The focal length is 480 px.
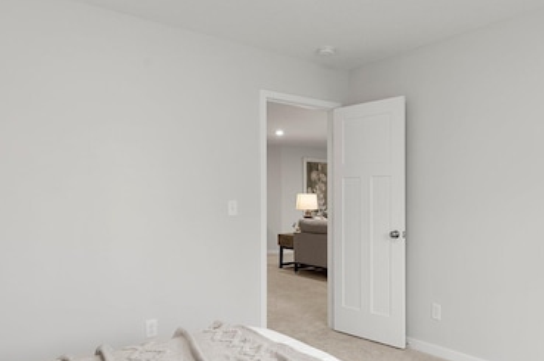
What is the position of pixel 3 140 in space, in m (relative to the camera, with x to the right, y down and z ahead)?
(-1.45, -0.21, 2.80)

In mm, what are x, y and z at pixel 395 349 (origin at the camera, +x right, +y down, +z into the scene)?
(992, 1351, 3659)

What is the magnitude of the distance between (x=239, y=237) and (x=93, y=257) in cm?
104

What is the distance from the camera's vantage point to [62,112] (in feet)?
9.79

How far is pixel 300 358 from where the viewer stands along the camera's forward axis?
5.87 feet

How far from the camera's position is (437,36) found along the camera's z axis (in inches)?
135

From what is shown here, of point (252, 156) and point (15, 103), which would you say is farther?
point (252, 156)

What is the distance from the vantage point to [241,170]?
3679 millimetres

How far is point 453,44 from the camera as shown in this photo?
11.3 feet

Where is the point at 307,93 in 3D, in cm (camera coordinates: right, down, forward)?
(32, -74, 410)

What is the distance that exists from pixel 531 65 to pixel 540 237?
111 centimetres

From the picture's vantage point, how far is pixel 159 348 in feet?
6.50

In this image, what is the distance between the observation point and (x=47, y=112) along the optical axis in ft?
9.63

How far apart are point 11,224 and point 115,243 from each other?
0.58 meters

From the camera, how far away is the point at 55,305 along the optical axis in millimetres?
2916

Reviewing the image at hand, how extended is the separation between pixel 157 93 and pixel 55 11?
73cm

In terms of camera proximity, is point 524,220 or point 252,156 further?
point 252,156

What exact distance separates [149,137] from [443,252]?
7.48ft

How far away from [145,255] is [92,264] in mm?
326

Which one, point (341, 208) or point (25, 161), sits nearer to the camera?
point (25, 161)

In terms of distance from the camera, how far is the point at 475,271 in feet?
10.7
